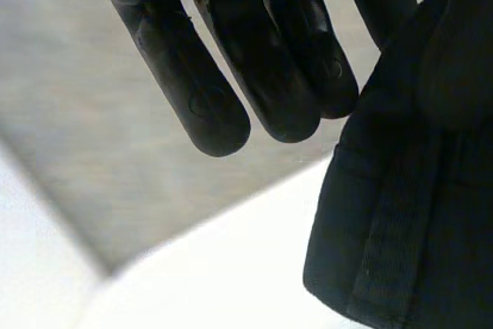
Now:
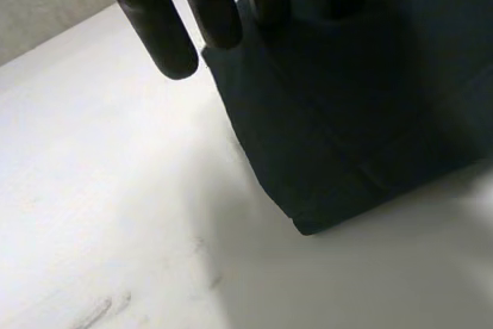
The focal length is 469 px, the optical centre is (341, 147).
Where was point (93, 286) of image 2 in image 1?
out of view
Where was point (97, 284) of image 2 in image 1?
out of view
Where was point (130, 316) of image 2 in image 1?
out of view
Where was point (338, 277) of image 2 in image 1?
out of view
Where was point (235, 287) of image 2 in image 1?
out of view
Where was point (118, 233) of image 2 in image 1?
out of view
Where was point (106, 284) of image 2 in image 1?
out of view
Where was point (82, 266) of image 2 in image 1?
out of view
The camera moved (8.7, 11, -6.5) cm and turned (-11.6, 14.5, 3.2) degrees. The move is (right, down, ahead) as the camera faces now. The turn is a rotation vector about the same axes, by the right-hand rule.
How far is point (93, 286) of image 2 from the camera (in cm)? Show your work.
Same point in image 1: out of view, so can't triangulate
Estimated depth ≈ 22.3 cm
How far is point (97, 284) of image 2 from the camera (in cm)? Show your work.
Same point in image 1: out of view, so can't triangulate
Estimated depth ≈ 22.4 cm
